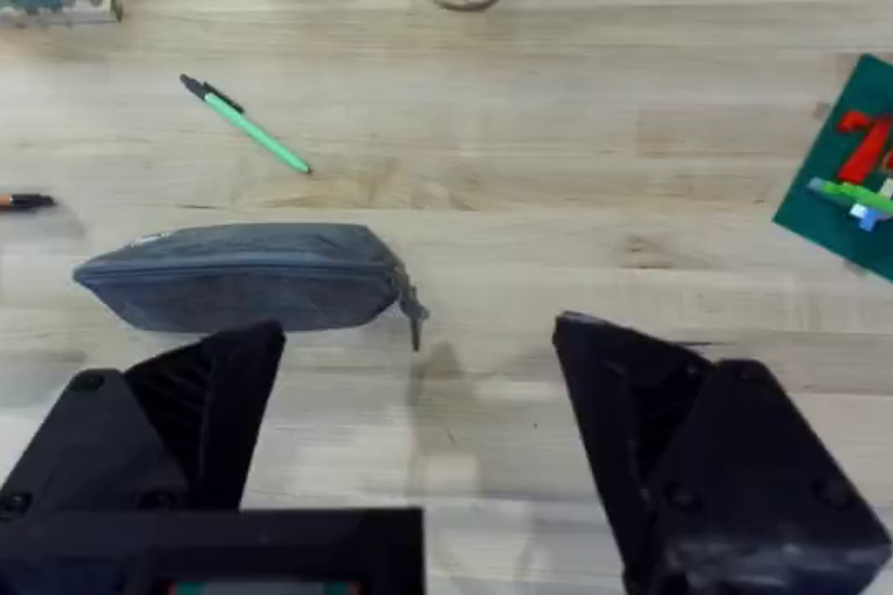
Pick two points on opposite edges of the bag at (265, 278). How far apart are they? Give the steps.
True size ≈ 23.6 cm
Edges: (84, 265), (413, 289)
Size in the image = √((413 − 84)² + (289 − 265)²) = 330 px
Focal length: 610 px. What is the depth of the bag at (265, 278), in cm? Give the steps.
Depth = focal length × true size / size in the image = 610 × 23.6 / 330 = 43.6 cm
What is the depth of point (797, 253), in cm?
46.6
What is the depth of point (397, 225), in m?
0.50
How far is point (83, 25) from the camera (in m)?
0.56
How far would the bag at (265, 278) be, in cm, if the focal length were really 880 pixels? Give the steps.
Depth = focal length × true size / size in the image = 880 × 23.6 / 330 = 62.9 cm
